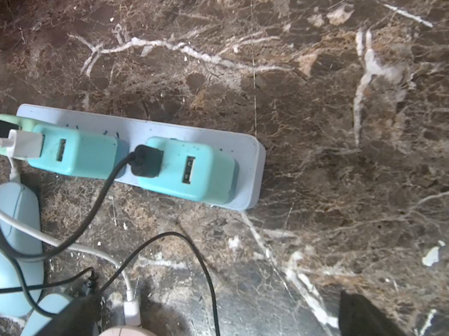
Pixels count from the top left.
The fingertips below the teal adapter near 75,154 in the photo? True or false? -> True
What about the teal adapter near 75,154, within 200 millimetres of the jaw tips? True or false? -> True
